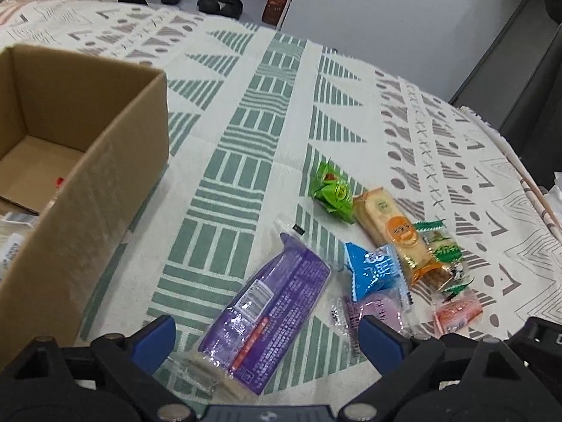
Question: Locate a purple biscuit pack and estimate the distance from the camera (meters).
Answer: (270, 322), 0.171 meters

Question: Where in the image do you see the patterned bedspread, and how far from the camera (in meters)?
Answer: (236, 138), 0.283 meters

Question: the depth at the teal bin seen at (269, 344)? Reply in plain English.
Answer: I'd need a view that shows the teal bin, and this one doesn't.

Question: Point to a cardboard box, then give the depth in meters.
Answer: (108, 197), 0.141 meters

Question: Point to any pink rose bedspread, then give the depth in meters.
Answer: I don't see any pink rose bedspread in this image.

